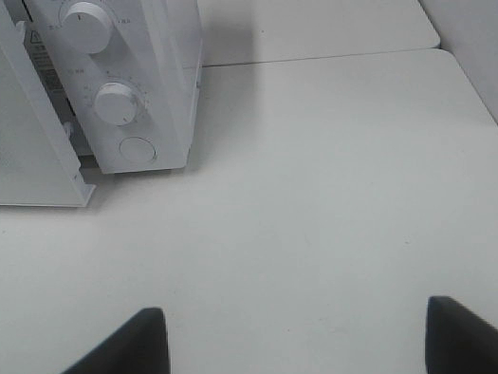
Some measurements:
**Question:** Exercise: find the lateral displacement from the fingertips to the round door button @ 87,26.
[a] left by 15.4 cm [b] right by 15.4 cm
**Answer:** [a]

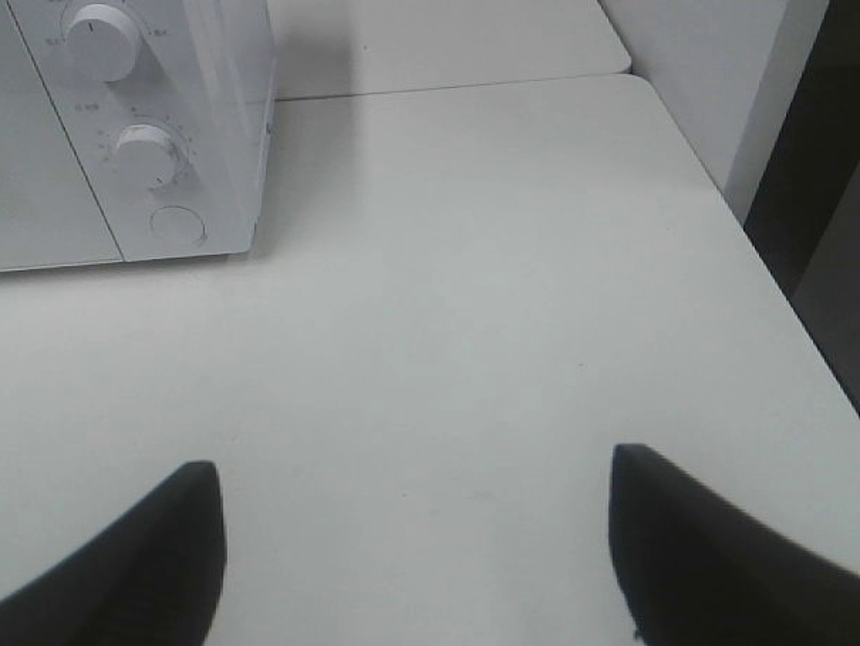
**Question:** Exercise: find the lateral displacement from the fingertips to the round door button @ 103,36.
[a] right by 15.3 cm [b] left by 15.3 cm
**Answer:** [b]

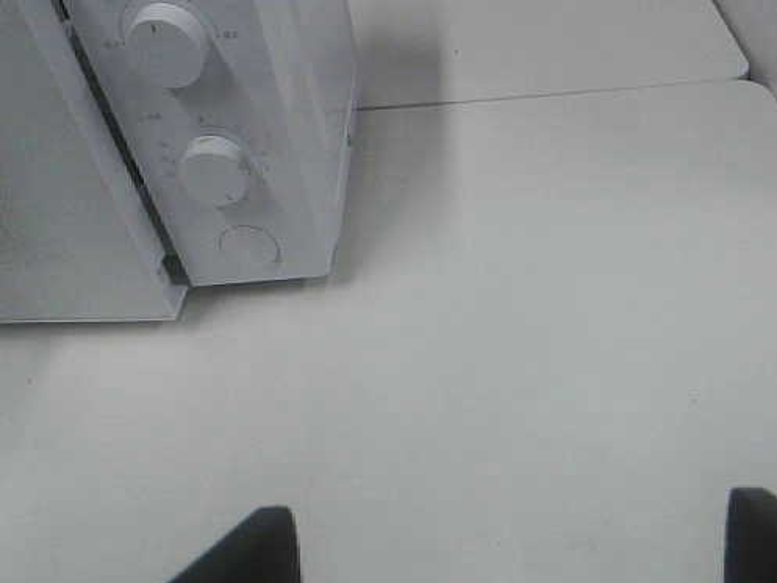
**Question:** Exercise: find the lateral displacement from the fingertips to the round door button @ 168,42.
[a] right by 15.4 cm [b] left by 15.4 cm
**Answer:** [b]

